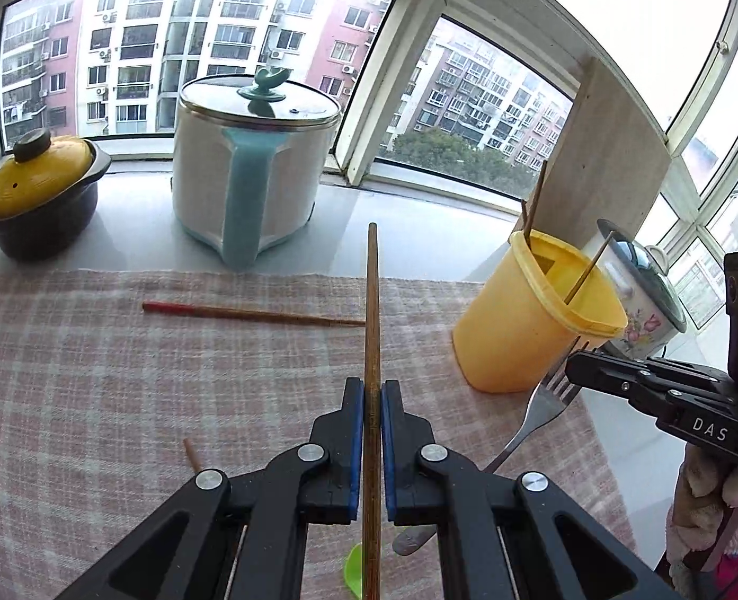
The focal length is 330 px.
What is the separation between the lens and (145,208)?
0.32 metres

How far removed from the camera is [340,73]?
1.323ft

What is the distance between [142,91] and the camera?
31.6 centimetres

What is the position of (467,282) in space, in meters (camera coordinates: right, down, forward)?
(0.134, -0.025, 0.432)

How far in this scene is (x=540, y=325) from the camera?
0.23 meters

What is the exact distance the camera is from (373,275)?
0.15 m

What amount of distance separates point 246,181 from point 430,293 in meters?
0.25

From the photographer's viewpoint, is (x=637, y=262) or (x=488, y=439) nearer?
(x=488, y=439)

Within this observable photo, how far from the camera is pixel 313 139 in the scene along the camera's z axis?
0.27 metres

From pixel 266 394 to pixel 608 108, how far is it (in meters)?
0.71

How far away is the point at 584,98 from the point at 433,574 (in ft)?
2.21

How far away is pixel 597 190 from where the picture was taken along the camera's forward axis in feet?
1.79

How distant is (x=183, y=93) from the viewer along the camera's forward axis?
222 mm

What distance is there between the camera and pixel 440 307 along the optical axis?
37.9 centimetres

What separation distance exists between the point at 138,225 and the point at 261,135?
0.653 ft

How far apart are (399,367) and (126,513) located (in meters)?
0.27

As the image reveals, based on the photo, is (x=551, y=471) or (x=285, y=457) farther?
(x=551, y=471)

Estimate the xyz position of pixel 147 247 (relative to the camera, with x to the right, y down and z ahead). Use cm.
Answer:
(-23.4, -5.6, 28.5)

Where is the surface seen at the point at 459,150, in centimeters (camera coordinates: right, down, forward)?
(17.3, -28.7, 56.2)

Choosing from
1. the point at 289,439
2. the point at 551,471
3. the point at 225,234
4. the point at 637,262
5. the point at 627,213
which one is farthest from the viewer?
the point at 627,213

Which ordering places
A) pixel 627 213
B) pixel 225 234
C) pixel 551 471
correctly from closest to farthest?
pixel 225 234 < pixel 551 471 < pixel 627 213

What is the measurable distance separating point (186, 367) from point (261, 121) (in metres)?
0.20

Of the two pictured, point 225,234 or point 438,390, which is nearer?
point 225,234
